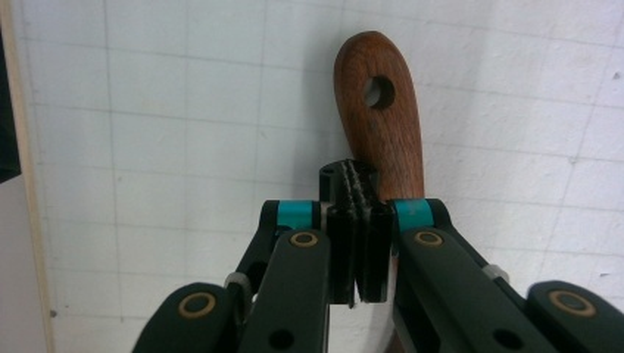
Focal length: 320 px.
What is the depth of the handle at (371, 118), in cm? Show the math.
Actual span ~ 2.1 cm
Opposite edges: (343, 125), (416, 109)
Apparent span = sqrt((416 - 343)**2 + (125 - 109)**2) = 75 px
Distance from the camera = focal length * actual span / apparent span = 320 * 2.1 / 75 = 9.0 cm
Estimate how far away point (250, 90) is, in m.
0.105
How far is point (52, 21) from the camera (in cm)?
9.6
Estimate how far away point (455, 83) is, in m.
0.109
